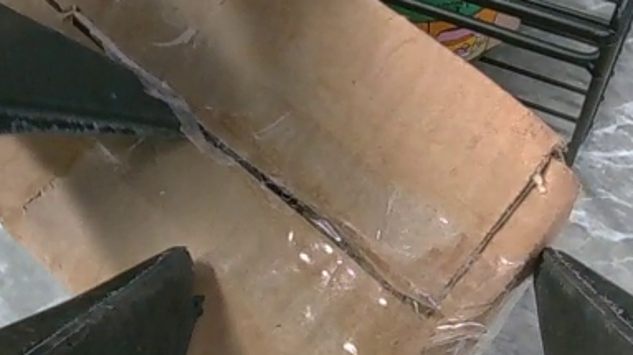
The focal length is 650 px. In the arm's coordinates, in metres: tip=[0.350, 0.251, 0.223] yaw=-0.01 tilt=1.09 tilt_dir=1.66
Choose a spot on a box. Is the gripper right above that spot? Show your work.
Box: at (361, 195)
Where the gripper would land: (362, 264)
Offset right in the image: about 0.001 m
Offset up in the image: about 0.015 m
Image right, in the arm's axes = (cos(yaw), sin(yaw)) = (cos(-0.01), sin(-0.01)) = (1.000, -0.010)
Image up, in the arm's axes = (-sin(yaw), cos(yaw)) = (0.010, 1.000)
Move = offset right * image right + offset up * image up = 0.001 * (1.000, -0.010) + 0.015 * (0.010, 1.000) = (0.001, 0.015) m
Target = tip + move = (0.350, 0.251) + (0.001, 0.015) = (0.351, 0.266) m
Length of the move = sqrt(0.001^2 + 0.015^2) = 0.015 m
Lined up (within 0.02 m)? 0.015 < 0.02, so yes
